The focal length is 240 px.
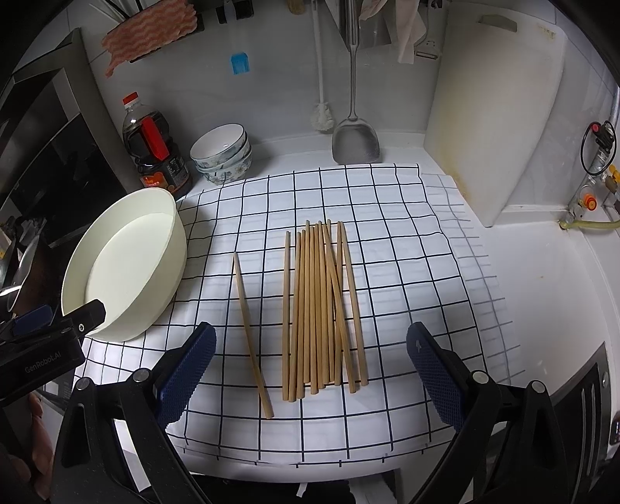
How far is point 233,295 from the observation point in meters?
0.32

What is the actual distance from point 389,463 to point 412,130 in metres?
0.63

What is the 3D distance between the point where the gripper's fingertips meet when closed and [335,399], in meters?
0.16

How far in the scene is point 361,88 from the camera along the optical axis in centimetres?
38.6

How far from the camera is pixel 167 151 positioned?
14.45 inches

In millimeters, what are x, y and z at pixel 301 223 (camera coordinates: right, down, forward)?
(-16, -66, 379)

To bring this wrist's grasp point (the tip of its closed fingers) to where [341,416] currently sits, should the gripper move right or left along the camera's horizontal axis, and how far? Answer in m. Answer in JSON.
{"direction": "right", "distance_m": 0.032}

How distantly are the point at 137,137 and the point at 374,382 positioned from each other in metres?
0.55

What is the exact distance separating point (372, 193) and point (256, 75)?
328mm

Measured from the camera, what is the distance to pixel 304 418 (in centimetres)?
22.4

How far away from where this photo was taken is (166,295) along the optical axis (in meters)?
0.29

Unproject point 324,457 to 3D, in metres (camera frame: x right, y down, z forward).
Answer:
(0.014, 0.208, 0.195)

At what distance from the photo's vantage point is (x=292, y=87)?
1.246 feet

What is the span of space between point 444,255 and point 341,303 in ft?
0.58

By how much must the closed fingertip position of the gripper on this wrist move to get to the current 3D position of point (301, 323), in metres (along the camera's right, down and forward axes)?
(-0.013, 0.036, 0.156)

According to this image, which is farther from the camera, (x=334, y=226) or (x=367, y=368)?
(x=334, y=226)

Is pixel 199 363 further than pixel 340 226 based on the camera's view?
No

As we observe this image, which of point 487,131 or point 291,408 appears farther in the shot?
point 487,131

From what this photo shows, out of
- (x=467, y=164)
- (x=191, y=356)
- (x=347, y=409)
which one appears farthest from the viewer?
(x=467, y=164)

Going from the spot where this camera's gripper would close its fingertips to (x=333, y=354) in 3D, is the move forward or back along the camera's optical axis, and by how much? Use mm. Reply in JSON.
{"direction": "forward", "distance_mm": 132}

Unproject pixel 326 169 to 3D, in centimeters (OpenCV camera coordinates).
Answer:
(2.7, -17.5, 41.5)

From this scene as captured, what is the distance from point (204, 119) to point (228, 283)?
366 millimetres

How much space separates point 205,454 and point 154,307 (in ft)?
0.67

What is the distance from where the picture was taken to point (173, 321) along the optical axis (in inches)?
11.76

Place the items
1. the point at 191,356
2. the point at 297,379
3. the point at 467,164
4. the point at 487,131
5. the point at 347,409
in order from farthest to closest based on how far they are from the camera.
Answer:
1. the point at 467,164
2. the point at 487,131
3. the point at 297,379
4. the point at 347,409
5. the point at 191,356

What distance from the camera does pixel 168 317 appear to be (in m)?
0.30

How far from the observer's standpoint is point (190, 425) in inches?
8.46
